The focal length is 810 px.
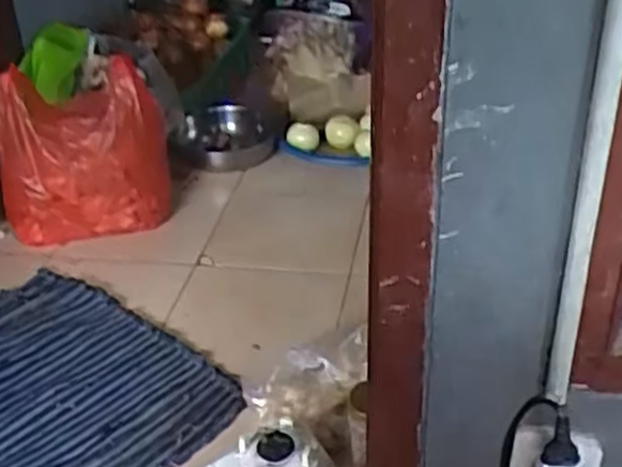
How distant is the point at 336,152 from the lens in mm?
1604

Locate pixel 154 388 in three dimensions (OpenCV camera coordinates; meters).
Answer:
(-0.230, 0.228, 1.191)

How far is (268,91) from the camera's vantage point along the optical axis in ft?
5.78

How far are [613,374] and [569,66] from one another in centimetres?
26.7

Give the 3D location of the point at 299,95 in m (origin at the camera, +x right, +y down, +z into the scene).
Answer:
(-0.026, -0.303, 1.778)

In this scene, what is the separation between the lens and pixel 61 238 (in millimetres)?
1463

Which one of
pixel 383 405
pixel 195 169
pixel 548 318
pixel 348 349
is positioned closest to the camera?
pixel 548 318

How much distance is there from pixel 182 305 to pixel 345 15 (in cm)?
72.4

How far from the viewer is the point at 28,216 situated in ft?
4.74

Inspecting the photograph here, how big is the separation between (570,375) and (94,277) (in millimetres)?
926

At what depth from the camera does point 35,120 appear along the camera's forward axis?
135.3 cm

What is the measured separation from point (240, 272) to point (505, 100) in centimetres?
91.1

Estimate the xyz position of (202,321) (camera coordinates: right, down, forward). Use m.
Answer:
(-0.171, 0.140, 1.277)

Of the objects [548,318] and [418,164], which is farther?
[548,318]

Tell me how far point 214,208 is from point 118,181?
7.37 inches

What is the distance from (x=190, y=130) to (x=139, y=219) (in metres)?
0.28

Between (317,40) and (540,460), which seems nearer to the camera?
(540,460)

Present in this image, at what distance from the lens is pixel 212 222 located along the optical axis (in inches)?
58.79

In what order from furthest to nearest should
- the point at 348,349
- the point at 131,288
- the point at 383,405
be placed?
1. the point at 131,288
2. the point at 348,349
3. the point at 383,405

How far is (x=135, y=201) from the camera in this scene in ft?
4.78

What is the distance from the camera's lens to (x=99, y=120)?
140.1cm

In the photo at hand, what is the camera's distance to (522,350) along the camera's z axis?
0.66m

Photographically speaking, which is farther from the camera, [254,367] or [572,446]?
[254,367]
